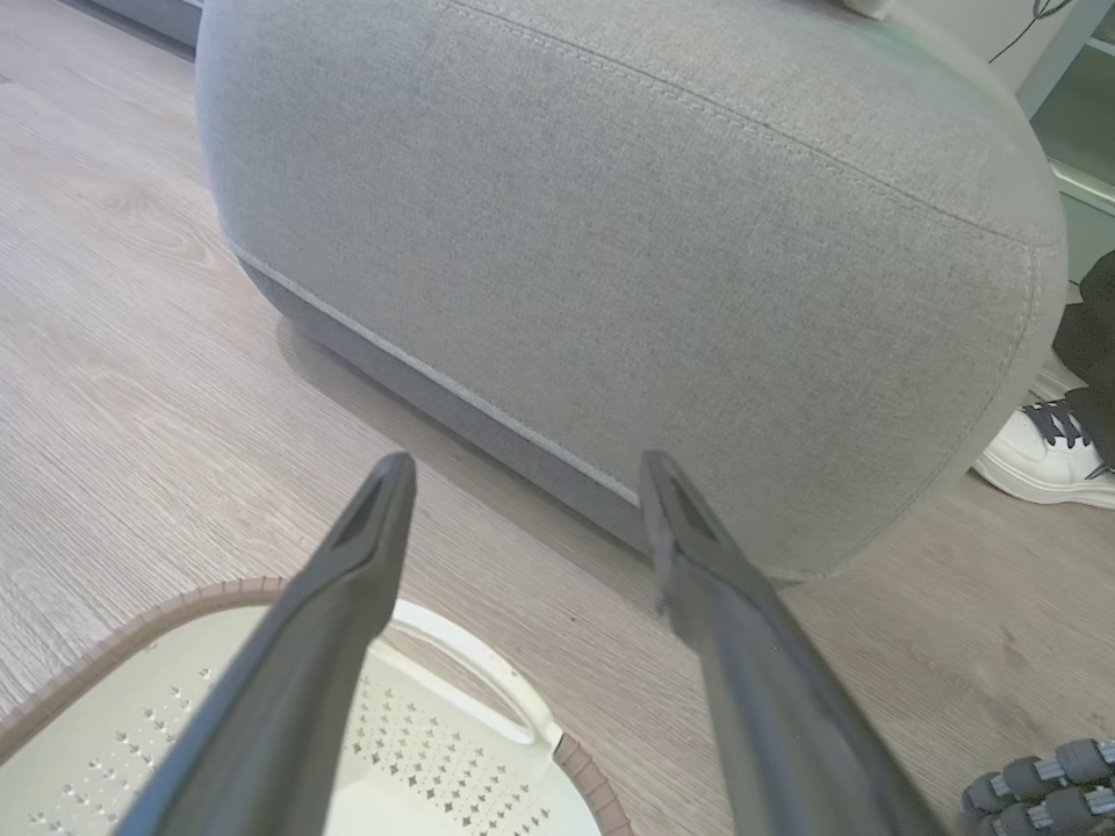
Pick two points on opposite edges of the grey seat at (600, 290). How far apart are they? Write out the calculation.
True span ≈ 52.4 cm
Opposite edges: (259, 290), (1064, 290)
Apparent span = 1064 − 259 = 805 px
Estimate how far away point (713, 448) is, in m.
0.31
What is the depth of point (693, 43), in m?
0.26
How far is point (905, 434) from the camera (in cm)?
26.8
